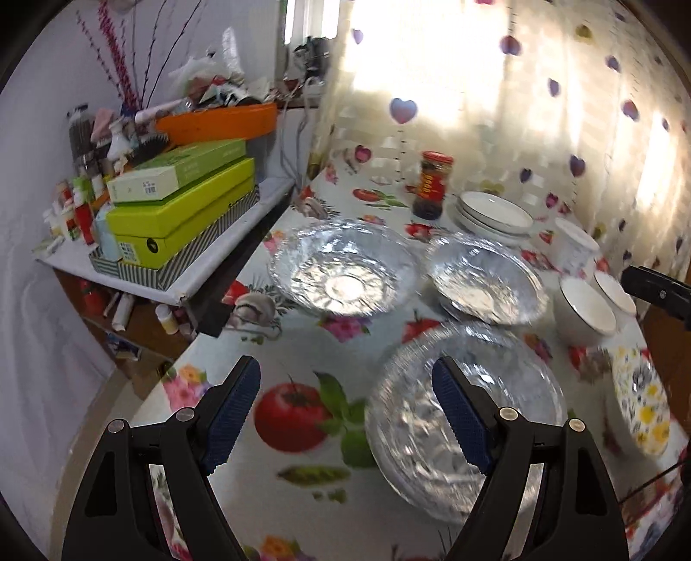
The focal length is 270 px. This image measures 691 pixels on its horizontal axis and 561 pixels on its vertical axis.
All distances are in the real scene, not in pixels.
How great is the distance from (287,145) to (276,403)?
2.097 feet

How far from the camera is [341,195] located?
1.808 feet

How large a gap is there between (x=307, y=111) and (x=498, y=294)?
0.597m

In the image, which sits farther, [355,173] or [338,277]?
[355,173]

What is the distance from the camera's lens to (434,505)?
12.7 centimetres

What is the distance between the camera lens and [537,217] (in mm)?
600

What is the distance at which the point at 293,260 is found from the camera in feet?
1.103

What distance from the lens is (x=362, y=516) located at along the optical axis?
143mm

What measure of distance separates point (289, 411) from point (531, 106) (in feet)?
2.542

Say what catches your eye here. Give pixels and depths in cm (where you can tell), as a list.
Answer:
- orange basin (216, 123): 41.9 cm
- yellow flowered plate (641, 401)

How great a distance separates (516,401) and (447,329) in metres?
0.109

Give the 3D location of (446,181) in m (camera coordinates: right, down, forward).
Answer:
(0.202, -0.211, 0.462)

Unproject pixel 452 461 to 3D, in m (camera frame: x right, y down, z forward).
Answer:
(0.092, 0.145, 0.175)

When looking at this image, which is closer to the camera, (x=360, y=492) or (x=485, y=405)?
(x=485, y=405)

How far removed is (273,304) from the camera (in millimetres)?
306

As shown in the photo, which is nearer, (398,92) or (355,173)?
(398,92)

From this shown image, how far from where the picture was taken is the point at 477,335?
236 millimetres

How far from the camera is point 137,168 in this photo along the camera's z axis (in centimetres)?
31.1
